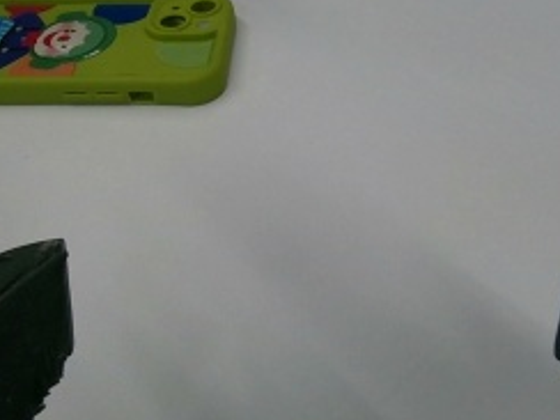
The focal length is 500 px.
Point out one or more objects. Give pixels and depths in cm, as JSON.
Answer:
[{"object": "green case", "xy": [63, 47], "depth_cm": 23.0}]

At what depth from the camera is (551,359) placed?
5.65 inches

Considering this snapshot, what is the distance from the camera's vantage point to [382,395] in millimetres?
138

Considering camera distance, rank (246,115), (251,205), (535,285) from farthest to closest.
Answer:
1. (246,115)
2. (251,205)
3. (535,285)

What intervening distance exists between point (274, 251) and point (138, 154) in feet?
0.239

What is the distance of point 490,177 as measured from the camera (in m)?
0.188

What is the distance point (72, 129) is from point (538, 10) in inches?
9.31

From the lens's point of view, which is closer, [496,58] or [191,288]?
[191,288]

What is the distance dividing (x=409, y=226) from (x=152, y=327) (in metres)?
0.092

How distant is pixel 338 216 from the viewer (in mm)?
178

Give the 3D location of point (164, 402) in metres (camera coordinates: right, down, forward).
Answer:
(-0.032, 0.054, 0.137)

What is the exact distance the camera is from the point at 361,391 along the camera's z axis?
0.139 m

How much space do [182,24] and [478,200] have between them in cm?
15.6

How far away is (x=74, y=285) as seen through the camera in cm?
16.2

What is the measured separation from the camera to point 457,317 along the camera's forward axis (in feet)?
0.499

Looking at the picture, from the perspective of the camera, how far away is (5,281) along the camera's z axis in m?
0.071

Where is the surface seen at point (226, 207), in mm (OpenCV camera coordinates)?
(-20, -1, 181)

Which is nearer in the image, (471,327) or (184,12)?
(471,327)
